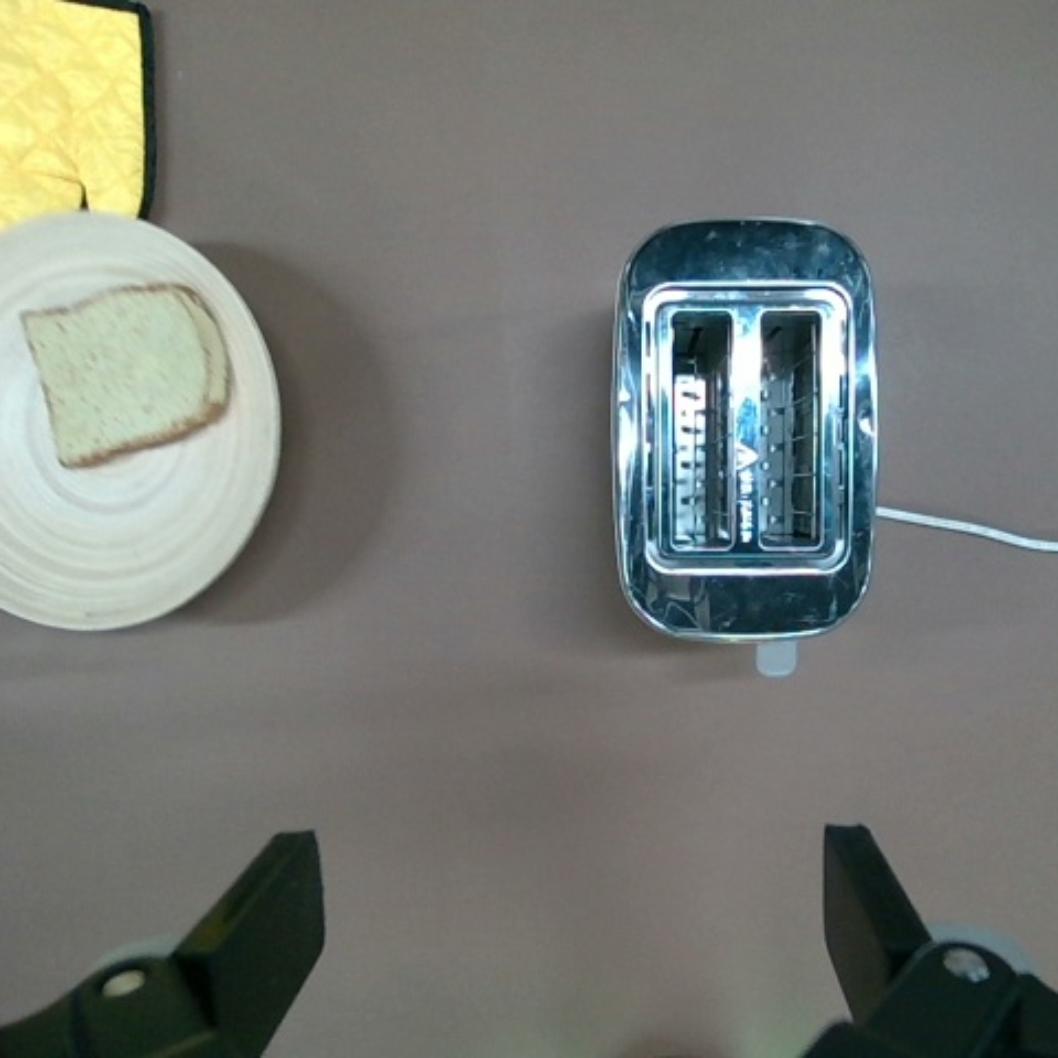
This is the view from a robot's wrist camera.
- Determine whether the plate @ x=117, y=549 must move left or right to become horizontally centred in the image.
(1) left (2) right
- 2
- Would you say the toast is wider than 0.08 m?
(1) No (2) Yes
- 2
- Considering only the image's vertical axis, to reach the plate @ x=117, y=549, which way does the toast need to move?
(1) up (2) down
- 2
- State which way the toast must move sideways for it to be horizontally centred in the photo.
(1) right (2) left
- 1
